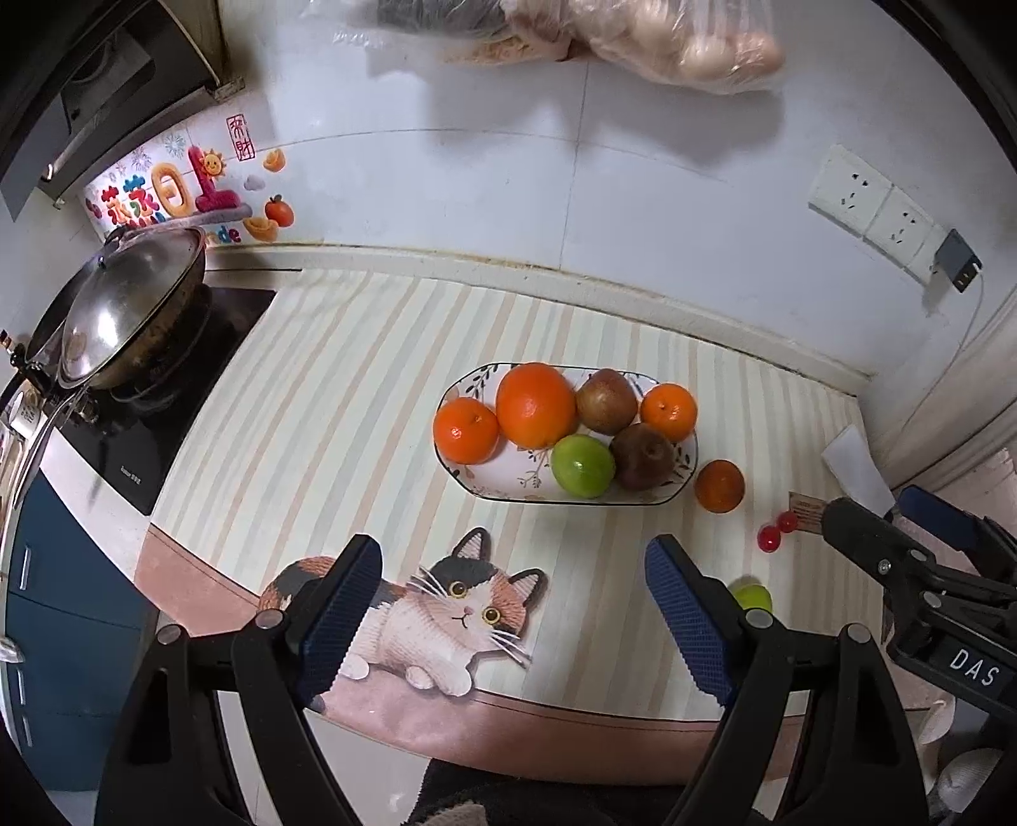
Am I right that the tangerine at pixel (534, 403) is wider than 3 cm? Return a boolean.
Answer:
true
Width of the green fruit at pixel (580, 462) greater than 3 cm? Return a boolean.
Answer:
true
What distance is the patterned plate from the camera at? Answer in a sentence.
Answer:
The camera's distance to the patterned plate comes out to 38.6 cm.
